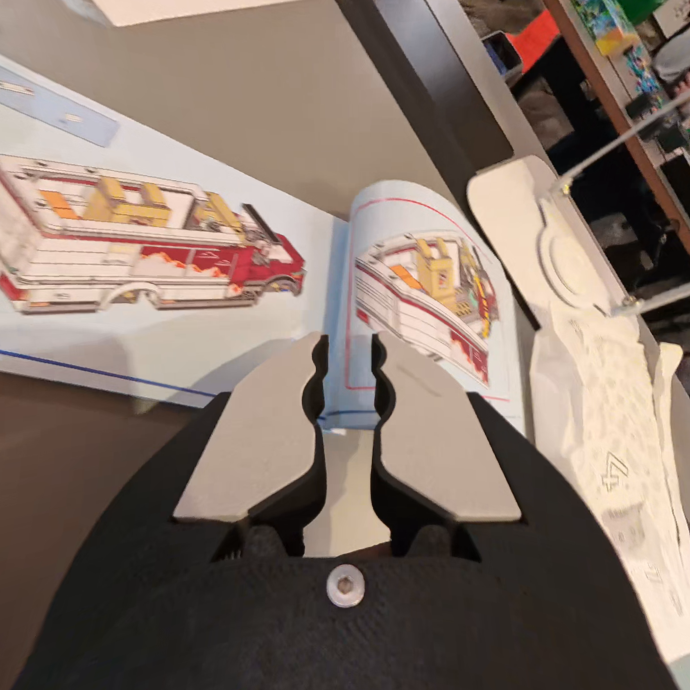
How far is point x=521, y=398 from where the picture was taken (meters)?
about 0.243m

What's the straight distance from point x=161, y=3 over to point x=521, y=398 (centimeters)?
about 33.3cm

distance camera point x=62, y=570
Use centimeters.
about 11.2cm

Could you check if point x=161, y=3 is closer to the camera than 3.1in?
no

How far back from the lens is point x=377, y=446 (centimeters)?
about 7.7cm

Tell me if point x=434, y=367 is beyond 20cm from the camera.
no

